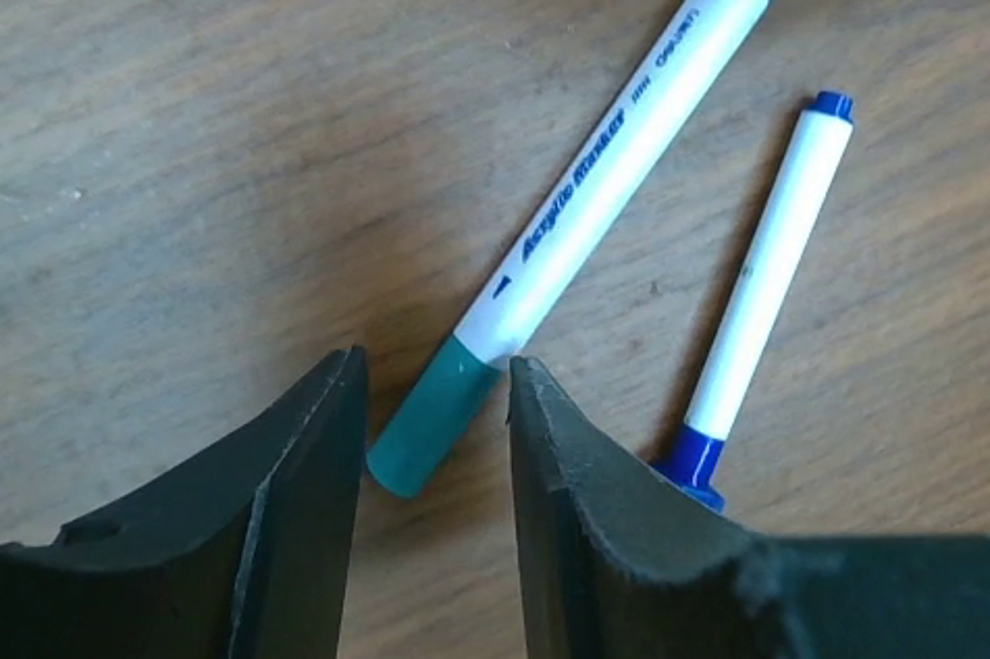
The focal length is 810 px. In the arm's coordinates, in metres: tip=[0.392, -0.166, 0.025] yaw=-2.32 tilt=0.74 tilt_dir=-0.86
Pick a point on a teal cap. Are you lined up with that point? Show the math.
Teal cap: pixel (452, 389)
Going straight down, the gripper lands at: (434, 365)
Offset right in the image ≈ 0.003 m
Offset up in the image ≈ -0.005 m
Image right, in the arm's axes = (cos(yaw), sin(yaw)) = (cos(-2.32), sin(-2.32)) = (-0.681, -0.732)
Image up, in the arm's axes = (-sin(yaw), cos(yaw)) = (0.732, -0.681)
Move = offset right × image right + offset up × image up = 0.003 × (-0.681, -0.732) + (-0.005) × (0.732, -0.681) = (-0.006, 0.001) m
Goal = tip + move = (0.392, -0.166) + (-0.006, 0.001) = (0.386, -0.165) m
Length of the move = √((-0.006)² + 0.001²) = 0.006 m
Lined up (within 0.02 m)? 0.006 < 0.02, so yes
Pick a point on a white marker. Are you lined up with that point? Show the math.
White marker: pixel (724, 5)
Going straight down, the gripper lands at: (434, 365)
Offset right in the image ≈ 0.053 m
Offset up in the image ≈ 0.067 m
Image right, in the arm's axes = (cos(yaw), sin(yaw)) = (cos(-2.32), sin(-2.32)) = (-0.681, -0.732)
Image up, in the arm's axes = (-sin(yaw), cos(yaw)) = (0.732, -0.681)
Move = offset right × image right + offset up × image up = 0.053 × (-0.681, -0.732) + 0.067 × (0.732, -0.681) = (0.013, -0.084) m
Goal = tip + move = (0.392, -0.166) + (0.013, -0.084) = (0.405, -0.250) m
Length of the move = √(0.013² + (-0.084)²) = 0.085 m
Lined up (within 0.02 m)? 0.085 ≥ 0.02, so no
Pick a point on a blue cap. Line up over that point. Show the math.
Blue cap: pixel (697, 452)
Going straight down, the gripper lands at: (434, 365)
Offset right in the image ≈ 0.052 m
Offset up in the image ≈ -0.018 m
Image right, in the arm's axes = (cos(yaw), sin(yaw)) = (cos(-2.32), sin(-2.32)) = (-0.681, -0.732)
Image up, in the arm's axes = (-sin(yaw), cos(yaw)) = (0.732, -0.681)
Move = offset right × image right + offset up × image up = 0.052 × (-0.681, -0.732) + (-0.018) × (0.732, -0.681) = (-0.049, -0.026) m
Goal = tip + move = (0.392, -0.166) + (-0.049, -0.026) = (0.343, -0.192) m
Length of the move = √((-0.049)² + (-0.026)²) = 0.055 m
Lined up before moving (within 0.02 m)? 0.055 ≥ 0.02, so no
